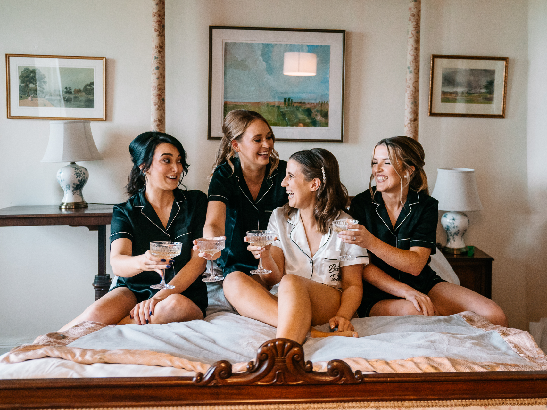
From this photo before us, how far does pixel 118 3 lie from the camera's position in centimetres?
321

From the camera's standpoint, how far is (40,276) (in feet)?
10.9

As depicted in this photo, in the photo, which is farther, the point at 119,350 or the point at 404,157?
the point at 404,157

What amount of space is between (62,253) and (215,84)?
1.64 m

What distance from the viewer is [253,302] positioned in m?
2.03

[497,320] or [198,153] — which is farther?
[198,153]

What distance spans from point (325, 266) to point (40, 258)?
222cm

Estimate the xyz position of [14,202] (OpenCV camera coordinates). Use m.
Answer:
(-1.82, -0.02, 3.25)

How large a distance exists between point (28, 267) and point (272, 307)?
7.23ft

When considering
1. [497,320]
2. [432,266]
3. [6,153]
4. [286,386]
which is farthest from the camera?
[6,153]

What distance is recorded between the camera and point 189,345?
1695 mm

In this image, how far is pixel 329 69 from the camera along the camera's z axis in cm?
334

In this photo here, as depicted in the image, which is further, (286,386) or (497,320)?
(497,320)

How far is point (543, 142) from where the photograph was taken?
132 inches

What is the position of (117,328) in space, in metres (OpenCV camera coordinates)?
(-0.63, 0.50, 1.86)

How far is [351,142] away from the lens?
3.42 meters

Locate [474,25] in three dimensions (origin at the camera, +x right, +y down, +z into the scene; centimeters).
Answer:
(146, -131, 341)

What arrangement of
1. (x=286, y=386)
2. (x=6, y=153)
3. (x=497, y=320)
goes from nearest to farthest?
1. (x=286, y=386)
2. (x=497, y=320)
3. (x=6, y=153)

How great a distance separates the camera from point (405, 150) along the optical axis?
2.34 metres

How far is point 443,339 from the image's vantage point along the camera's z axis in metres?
1.71

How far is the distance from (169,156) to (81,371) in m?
1.19

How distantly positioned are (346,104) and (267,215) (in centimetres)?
125

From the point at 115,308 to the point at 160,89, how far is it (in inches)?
62.5
